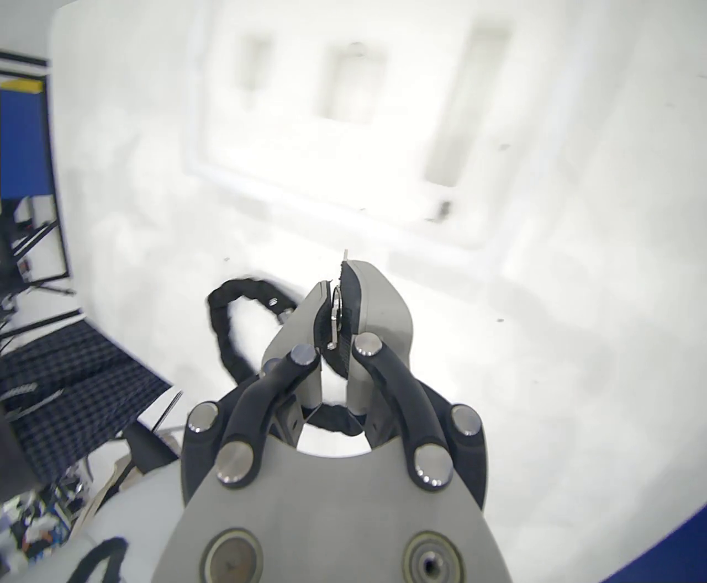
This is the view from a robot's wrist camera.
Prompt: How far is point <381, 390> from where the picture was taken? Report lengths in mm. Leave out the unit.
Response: 76

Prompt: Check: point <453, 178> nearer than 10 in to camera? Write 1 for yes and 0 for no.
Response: 1

